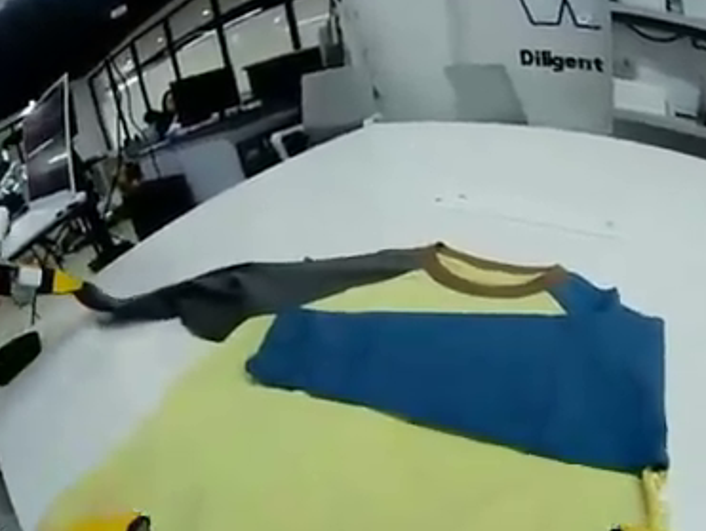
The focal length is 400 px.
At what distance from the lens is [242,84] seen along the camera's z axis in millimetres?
3814

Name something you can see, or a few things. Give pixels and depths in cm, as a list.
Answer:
- shirt (404, 497): 18.6 cm
- blue chest panel (490, 375): 24.9 cm

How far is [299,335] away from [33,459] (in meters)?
0.287

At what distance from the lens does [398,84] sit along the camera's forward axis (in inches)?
96.59

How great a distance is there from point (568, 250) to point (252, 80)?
3.854m

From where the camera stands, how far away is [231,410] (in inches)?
10.49

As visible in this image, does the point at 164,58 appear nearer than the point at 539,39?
No

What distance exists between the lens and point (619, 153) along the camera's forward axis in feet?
2.291

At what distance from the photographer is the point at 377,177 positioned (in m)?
0.686

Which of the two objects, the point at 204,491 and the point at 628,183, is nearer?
the point at 204,491

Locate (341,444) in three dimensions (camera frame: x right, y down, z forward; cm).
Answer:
(-0.7, 10.8, 22.6)

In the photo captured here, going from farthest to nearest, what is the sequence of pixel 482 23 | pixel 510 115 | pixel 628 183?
pixel 482 23 → pixel 510 115 → pixel 628 183

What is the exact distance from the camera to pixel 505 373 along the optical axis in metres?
0.247

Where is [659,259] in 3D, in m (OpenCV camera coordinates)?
(0.325, -0.024, 0.341)

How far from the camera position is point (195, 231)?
2.114 feet

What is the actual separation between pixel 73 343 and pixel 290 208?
0.377 metres

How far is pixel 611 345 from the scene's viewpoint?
245mm

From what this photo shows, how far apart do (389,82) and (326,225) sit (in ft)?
7.488
